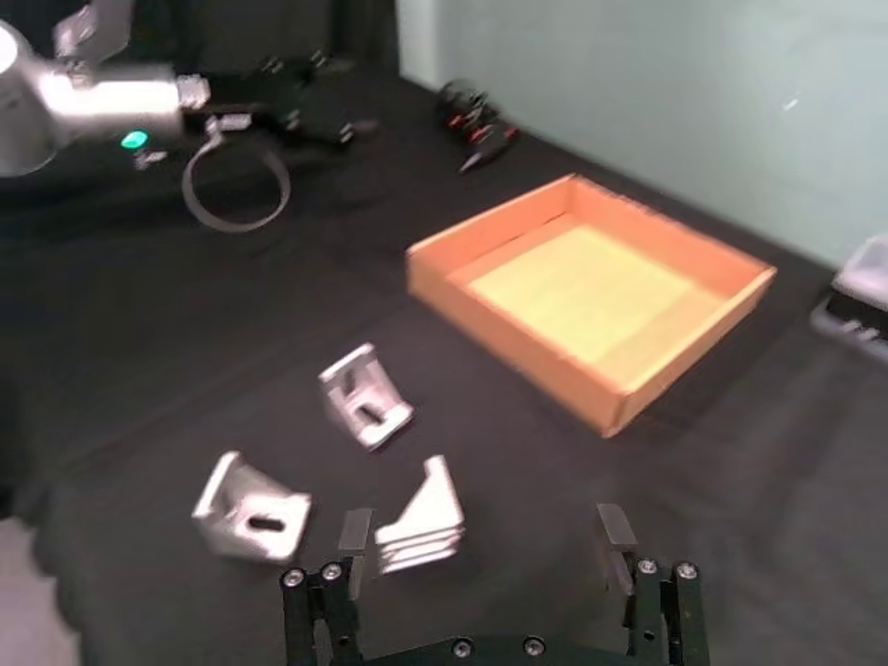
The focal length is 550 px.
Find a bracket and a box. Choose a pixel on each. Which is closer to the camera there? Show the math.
Bracket: at (247, 516), depth ~ 28.7 cm
Box: at (600, 297), depth ~ 44.5 cm
Depths: 28.7 < 44.5
Closer: bracket
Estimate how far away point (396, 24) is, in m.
1.02
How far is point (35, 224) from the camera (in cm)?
49.1
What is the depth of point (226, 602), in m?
0.26
